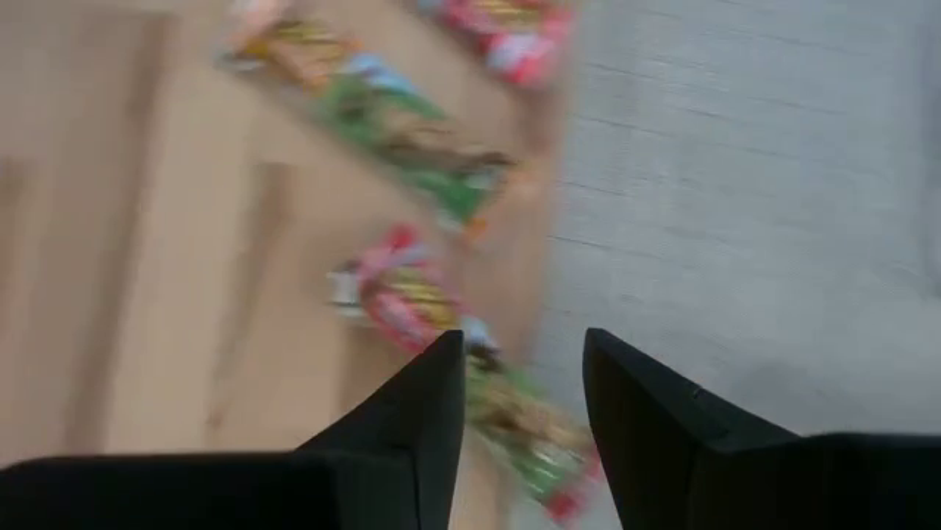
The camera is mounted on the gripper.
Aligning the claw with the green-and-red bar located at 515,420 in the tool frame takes 0.4 cm to the right and 6.9 cm down.
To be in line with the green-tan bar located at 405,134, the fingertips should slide 4.0 cm to the left.
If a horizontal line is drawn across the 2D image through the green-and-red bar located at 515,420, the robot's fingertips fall above it.
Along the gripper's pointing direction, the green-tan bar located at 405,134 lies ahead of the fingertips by 10.0 cm.
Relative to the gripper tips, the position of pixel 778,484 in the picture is lower.
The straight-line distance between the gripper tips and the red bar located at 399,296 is 10.3 cm.
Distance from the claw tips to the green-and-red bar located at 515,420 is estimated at 9.1 cm.
